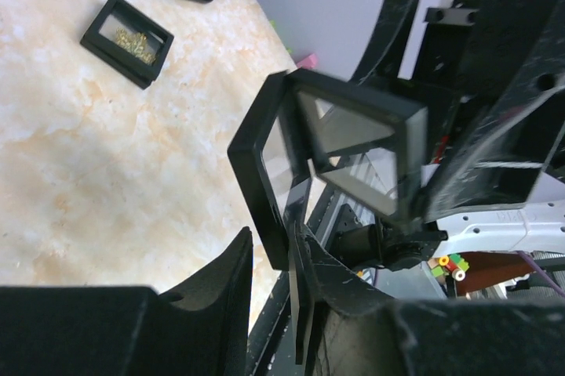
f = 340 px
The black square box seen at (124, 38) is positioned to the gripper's left.
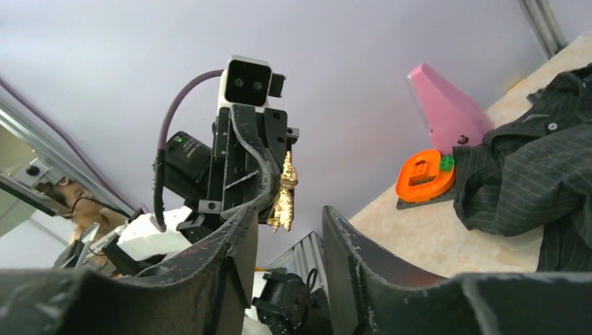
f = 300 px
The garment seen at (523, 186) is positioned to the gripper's right.
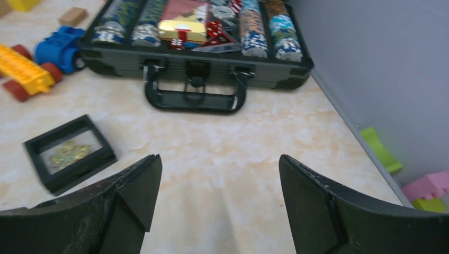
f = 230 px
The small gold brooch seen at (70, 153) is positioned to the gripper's left.
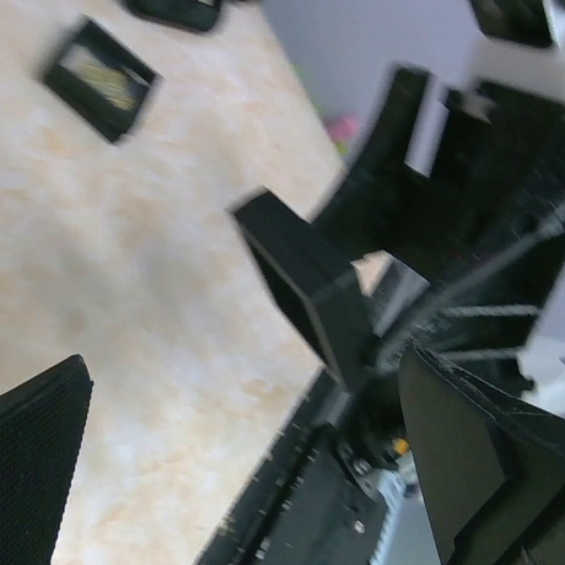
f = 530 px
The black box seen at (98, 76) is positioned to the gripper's left.
